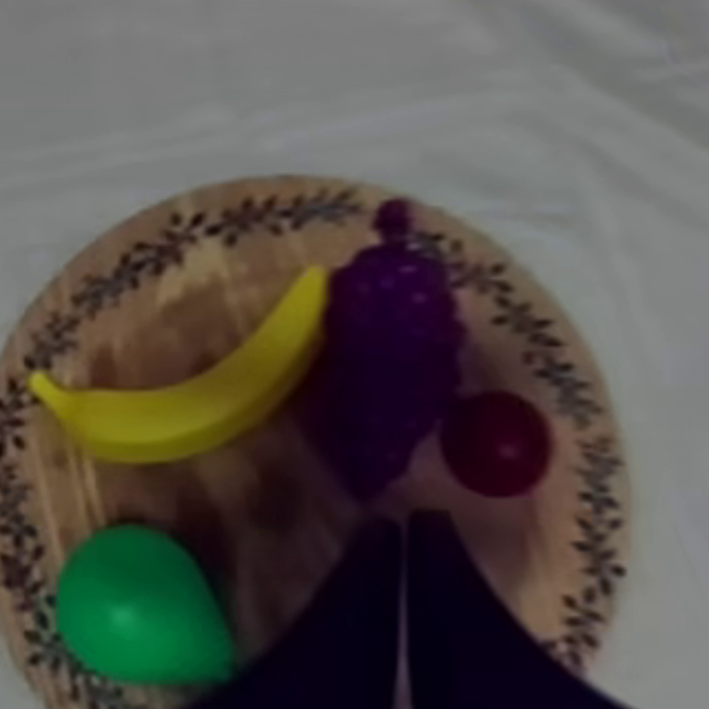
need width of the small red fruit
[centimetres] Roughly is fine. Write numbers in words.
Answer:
five centimetres
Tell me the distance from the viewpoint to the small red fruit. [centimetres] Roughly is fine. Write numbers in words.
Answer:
thirty-seven centimetres
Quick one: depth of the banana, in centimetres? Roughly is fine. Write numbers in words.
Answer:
thirty-five centimetres
